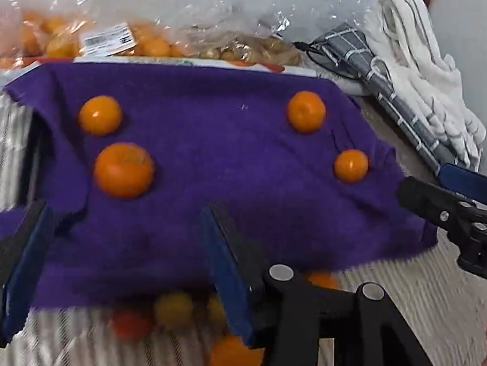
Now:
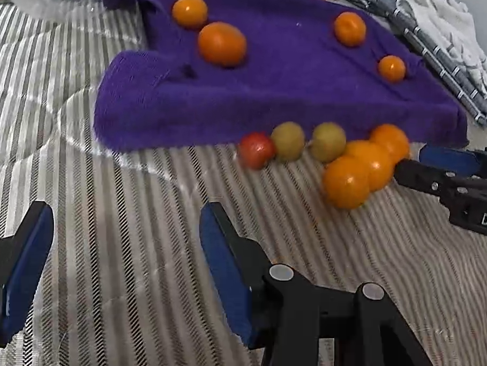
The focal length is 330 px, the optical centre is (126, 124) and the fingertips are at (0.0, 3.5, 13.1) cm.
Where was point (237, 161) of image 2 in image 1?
[112, 329]
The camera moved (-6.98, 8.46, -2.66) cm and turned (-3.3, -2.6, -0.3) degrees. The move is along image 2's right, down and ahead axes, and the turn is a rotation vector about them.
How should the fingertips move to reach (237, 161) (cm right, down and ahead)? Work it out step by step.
In image 1: (112, 329)
Lens distortion: too large to triangulate
Depth by eye ≈ 19.7 cm
Right of the camera ≈ 6.9 cm
Down from the camera ≈ 2.3 cm
Offset = (right, down, depth) - fingertips = (6.9, 2.3, 19.7) - (0.0, 3.5, 13.1) = (6.9, -1.2, 6.6) cm
Would the fingertips close on that exact spot? no
